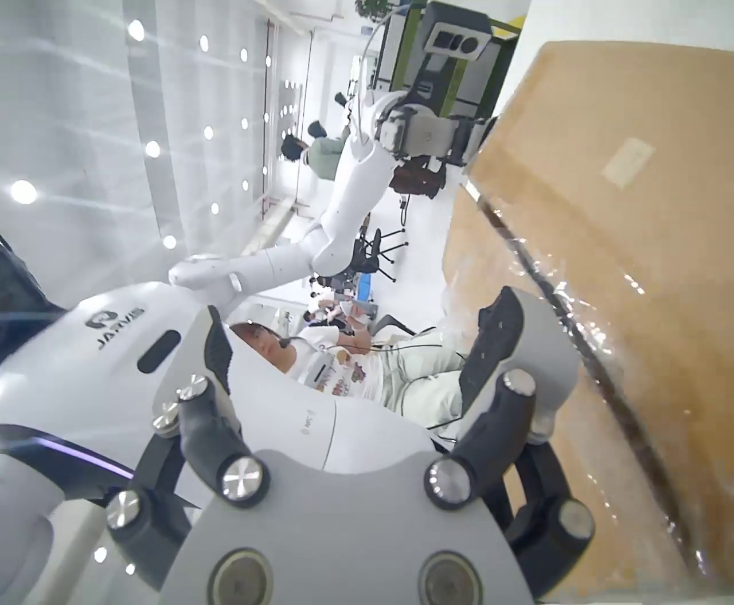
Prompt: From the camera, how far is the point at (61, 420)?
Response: Approximately 0.9 ft.

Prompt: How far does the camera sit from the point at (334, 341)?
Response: Approximately 4.1 ft.

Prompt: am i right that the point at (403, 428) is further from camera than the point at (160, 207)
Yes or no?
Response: No.

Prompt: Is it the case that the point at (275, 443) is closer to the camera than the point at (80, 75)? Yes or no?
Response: Yes.

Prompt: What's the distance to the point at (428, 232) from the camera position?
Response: Approximately 9.7 ft.

